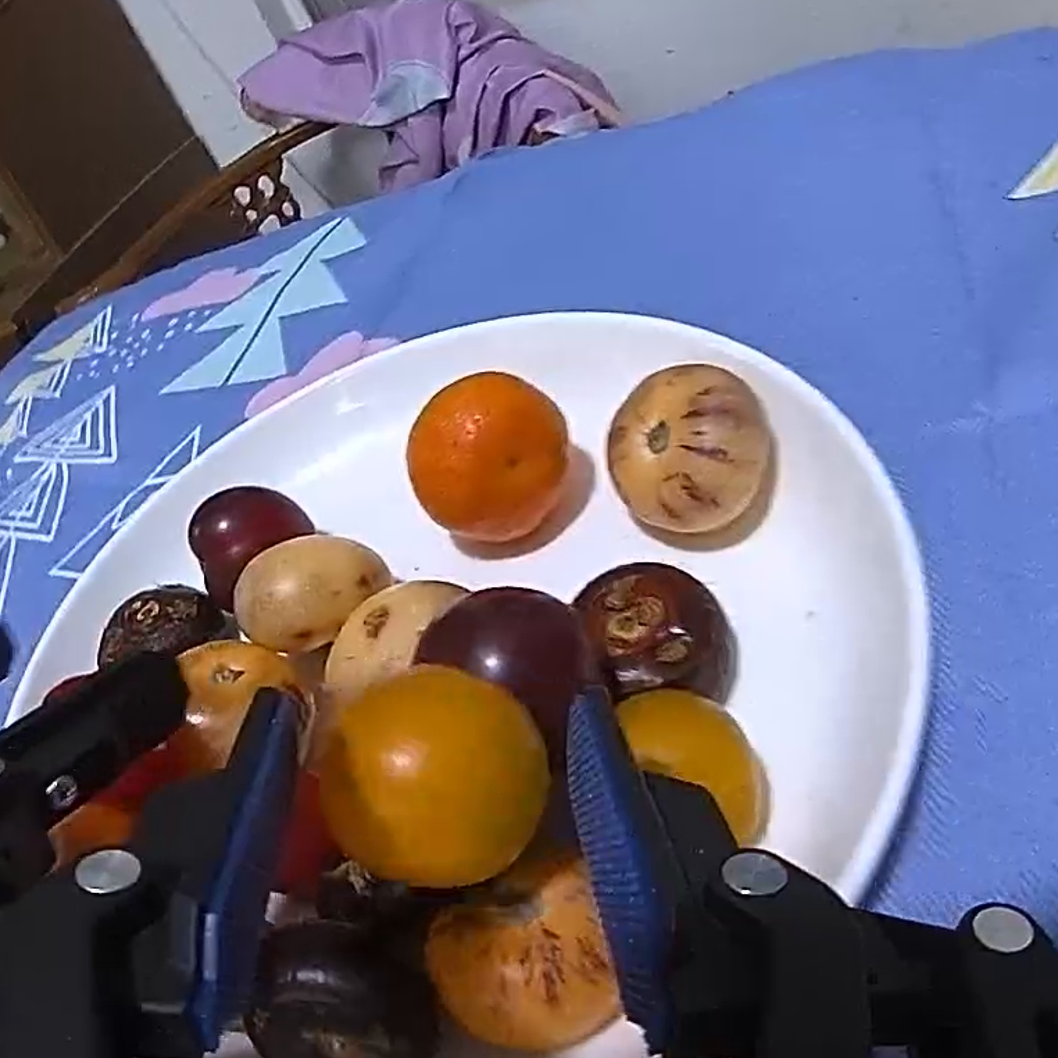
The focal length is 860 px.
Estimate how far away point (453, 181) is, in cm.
46.5
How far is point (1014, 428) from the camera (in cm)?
20.8
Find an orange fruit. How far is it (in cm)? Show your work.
Pixel: (488, 442)
Edge pixels: (466, 536), (507, 372)
Apparent size = √((507 − 466)² + (536 − 372)²) = 169 px
Actual size ≈ 4.7 cm
Depth = focal length × actual size / apparent size = 860 × 4.7 / 169 = 23.9 cm
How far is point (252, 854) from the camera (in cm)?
8.8
